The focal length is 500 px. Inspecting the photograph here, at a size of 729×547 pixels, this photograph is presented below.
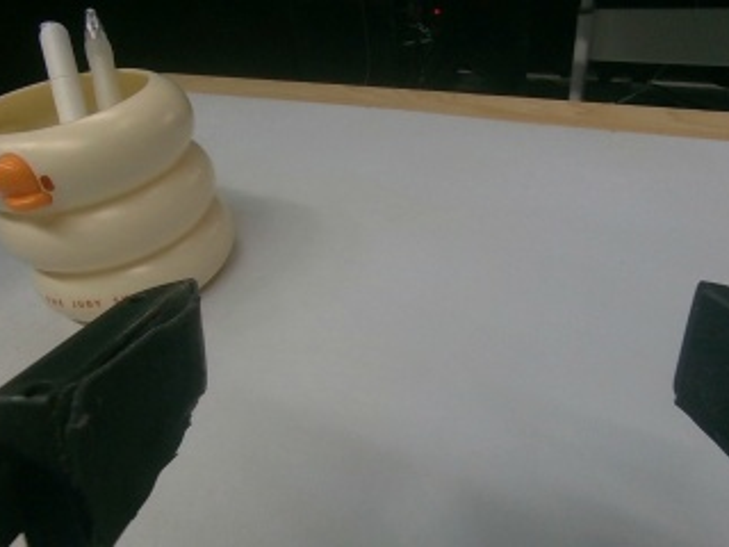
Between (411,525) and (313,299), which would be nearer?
(411,525)

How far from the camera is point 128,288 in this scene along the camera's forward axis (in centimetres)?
23.3

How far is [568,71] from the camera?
1.61 metres

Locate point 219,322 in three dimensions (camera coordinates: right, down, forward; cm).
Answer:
(-7.0, 2.4, 24.4)

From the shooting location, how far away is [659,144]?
0.32 metres

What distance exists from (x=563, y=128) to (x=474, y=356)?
8.93 inches

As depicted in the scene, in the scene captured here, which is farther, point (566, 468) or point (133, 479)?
point (566, 468)

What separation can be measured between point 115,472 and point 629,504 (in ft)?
0.50

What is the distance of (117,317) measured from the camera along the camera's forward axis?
0.07 metres

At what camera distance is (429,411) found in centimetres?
18.8

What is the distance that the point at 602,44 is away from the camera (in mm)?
1472

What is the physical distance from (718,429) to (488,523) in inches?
3.82

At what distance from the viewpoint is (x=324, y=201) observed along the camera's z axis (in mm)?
319

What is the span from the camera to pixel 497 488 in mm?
161

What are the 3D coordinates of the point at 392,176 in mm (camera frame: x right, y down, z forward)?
(20, -65, 331)

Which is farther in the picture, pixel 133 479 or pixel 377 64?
pixel 377 64

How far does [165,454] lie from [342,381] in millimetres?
135
